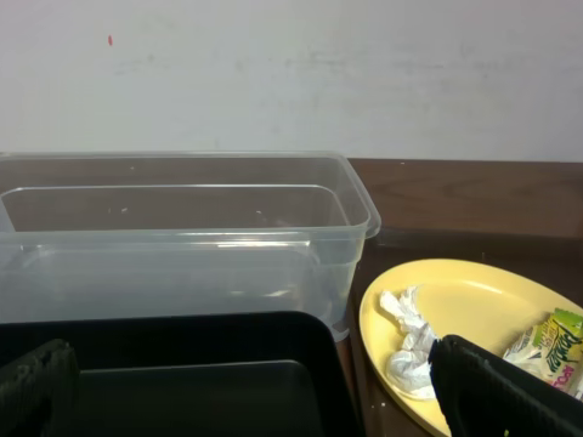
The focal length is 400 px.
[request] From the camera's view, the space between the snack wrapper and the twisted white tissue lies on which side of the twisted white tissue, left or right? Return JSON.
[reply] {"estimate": "right"}
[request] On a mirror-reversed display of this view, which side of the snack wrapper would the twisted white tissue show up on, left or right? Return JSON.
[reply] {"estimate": "right"}
